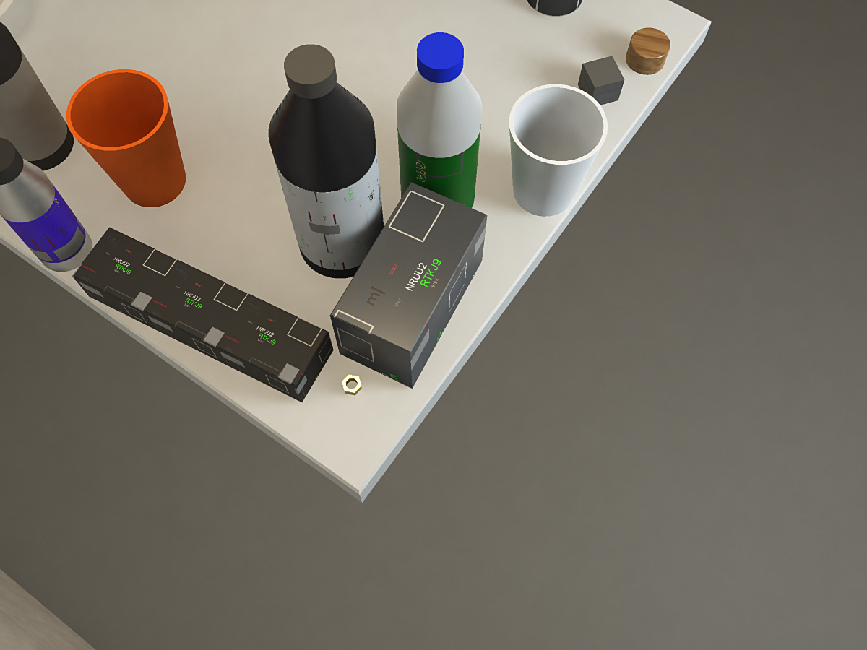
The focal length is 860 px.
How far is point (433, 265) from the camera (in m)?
0.607
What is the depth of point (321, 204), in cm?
58.2
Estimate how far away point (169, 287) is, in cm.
63.8
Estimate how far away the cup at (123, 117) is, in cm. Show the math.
Real span ≈ 10.7 cm
Edge pixels: (89, 78), (183, 185)
Apparent span = √((183 - 89)² + (185 - 78)²) = 142 px
Depth = focal length · real span / apparent span = 860 · 10.7 / 142 = 64.8 cm
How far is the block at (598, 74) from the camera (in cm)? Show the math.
Real span ≈ 3.7 cm
Edge pixels: (595, 60), (606, 102)
Apparent span = √((606 - 595)² + (102 - 60)²) = 43 px
Depth = focal length · real span / apparent span = 860 · 3.7 / 43 = 74.0 cm
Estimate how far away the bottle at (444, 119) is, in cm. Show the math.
Real span ≈ 5.7 cm
Edge pixels: (397, 115), (480, 122)
Apparent span = √((480 - 397)² + (122 - 115)²) = 83 px
Depth = focal length · real span / apparent span = 860 · 5.7 / 83 = 59.1 cm
